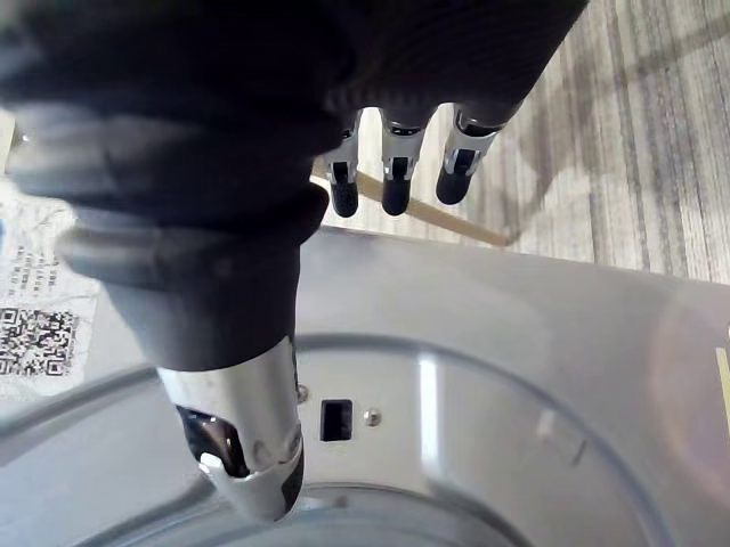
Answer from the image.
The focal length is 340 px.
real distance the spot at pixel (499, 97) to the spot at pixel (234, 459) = 0.09 meters.
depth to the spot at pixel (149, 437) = 0.13 meters.
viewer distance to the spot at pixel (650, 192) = 0.41 meters.
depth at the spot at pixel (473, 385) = 0.17 meters.
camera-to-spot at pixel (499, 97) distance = 0.07 meters.
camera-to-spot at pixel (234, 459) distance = 0.06 meters.
